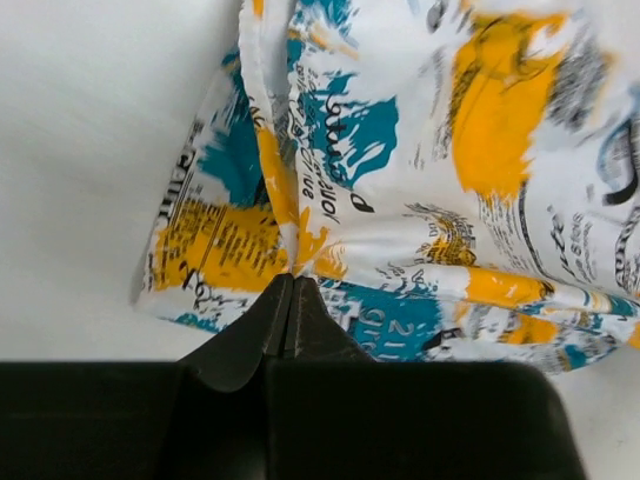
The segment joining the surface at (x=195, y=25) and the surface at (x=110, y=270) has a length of 173 millimetres.
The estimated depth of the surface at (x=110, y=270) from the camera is 321 millimetres.
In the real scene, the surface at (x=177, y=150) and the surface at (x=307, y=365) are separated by 288 millimetres, point to point.
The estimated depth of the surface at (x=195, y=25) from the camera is 272 millimetres.
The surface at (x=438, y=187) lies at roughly 331 millimetres from the camera.
